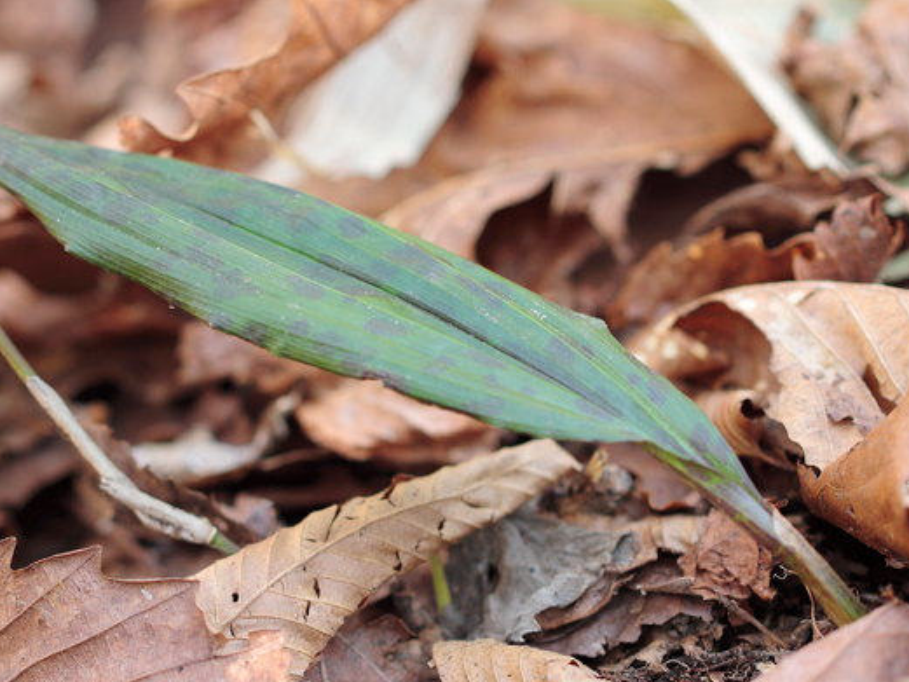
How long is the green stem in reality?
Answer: About 1.4 inches
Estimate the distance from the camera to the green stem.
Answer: About 5.8 inches
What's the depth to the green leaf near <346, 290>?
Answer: About 6.2 inches
